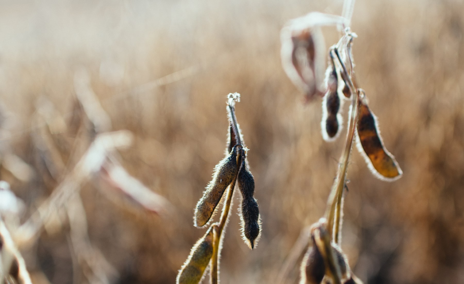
The distance from the camera to the yellow pod at (375, 146) is 24.2 cm.
Between the dried soybean pod at (331, 105) and the mottled brown pod at (248, 207), the distance is 7.4 cm.
Compared with the mottled brown pod at (248, 207), the dried soybean pod at (331, 105) is farther from the lens by 3.7 cm.
The picture puts the spot at pixel (225, 189) at a depth of 20.7 cm.
